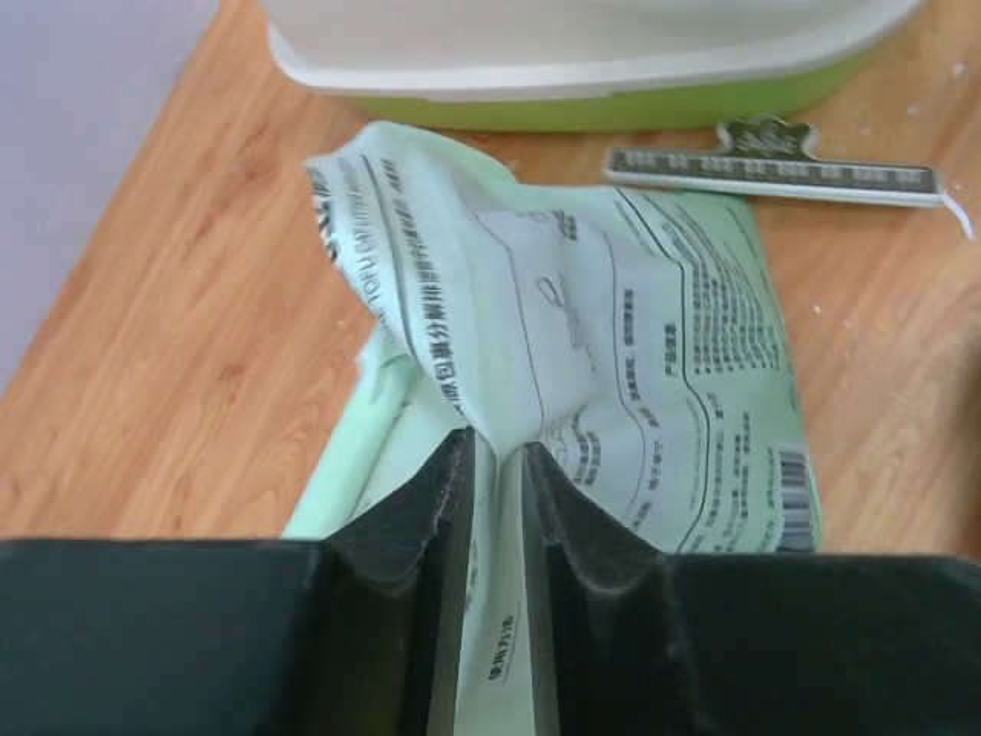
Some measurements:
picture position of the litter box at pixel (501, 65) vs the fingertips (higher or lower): Higher.
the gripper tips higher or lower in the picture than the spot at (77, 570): Higher.
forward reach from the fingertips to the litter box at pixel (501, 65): 22 centimetres.
